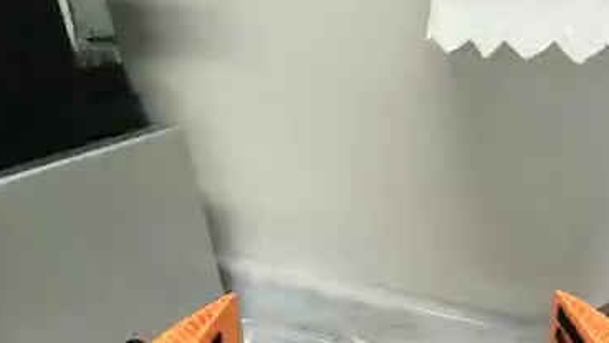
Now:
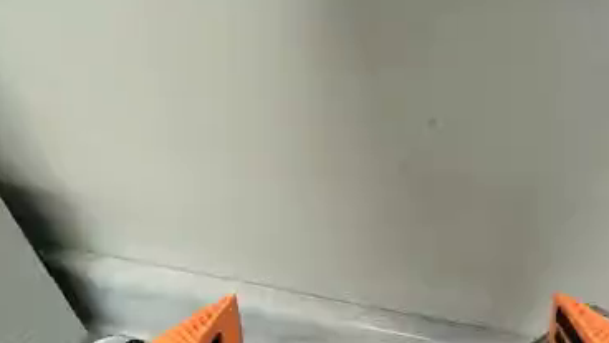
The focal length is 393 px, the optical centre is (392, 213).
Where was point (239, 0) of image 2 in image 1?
[392, 82]
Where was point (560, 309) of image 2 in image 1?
on the gripper
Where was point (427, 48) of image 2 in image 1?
[514, 114]
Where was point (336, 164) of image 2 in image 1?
[442, 189]
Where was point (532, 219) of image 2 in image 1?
[583, 231]
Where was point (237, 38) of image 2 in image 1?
[386, 105]
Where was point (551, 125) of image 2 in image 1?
[597, 164]
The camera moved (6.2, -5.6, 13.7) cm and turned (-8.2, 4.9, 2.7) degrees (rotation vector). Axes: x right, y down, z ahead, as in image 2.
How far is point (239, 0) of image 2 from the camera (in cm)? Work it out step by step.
Same point in image 1: (392, 82)
Lens distortion: small
Without the rotation = (392, 82) rotated by (8.2, -4.9, -2.7) degrees = (349, 16)
Disparity in x = 349 - 239 = 110 px
Pixels from centre = 349 - 392 = -43 px
Depth = (focal length × move right - pixels from centre × move ahead) / disparity = (393 × 6.2 - (-43) × 13.7) / 110 = (2436.6 - (-589.1)) / 110 = 3025.7 / 110 = 27.5 cm
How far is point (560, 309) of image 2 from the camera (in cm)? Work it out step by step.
Same point in image 1: it moves with the camera, so can't triangulate
Depth ≈ 17.0 cm
